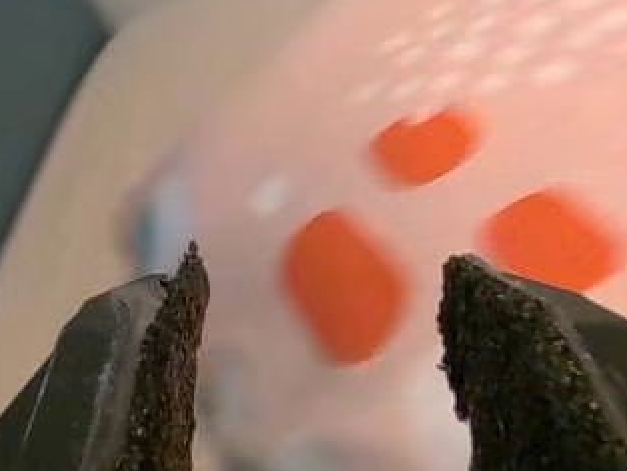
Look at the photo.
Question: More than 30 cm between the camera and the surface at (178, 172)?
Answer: yes

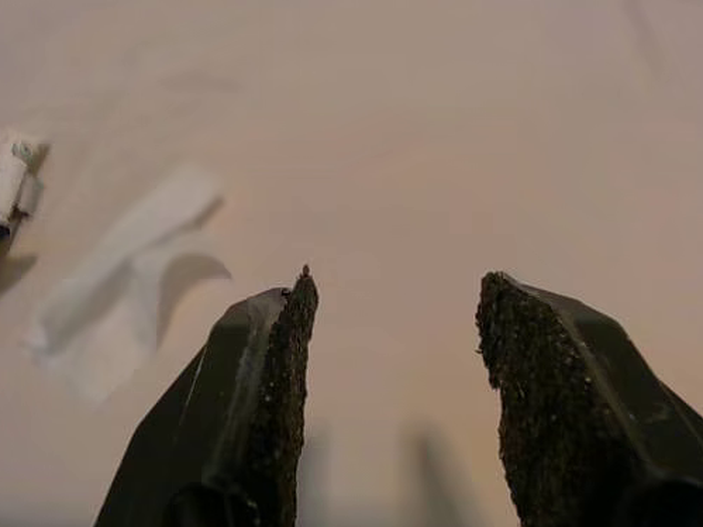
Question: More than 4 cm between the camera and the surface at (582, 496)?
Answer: yes

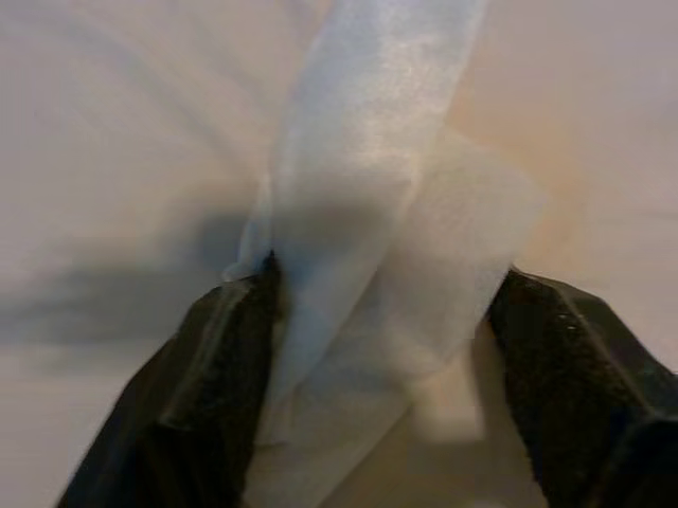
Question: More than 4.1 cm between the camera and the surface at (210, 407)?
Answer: yes

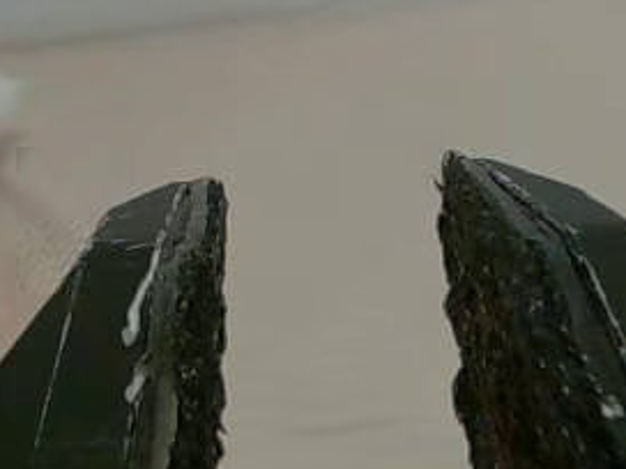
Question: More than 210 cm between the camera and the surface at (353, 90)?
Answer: no

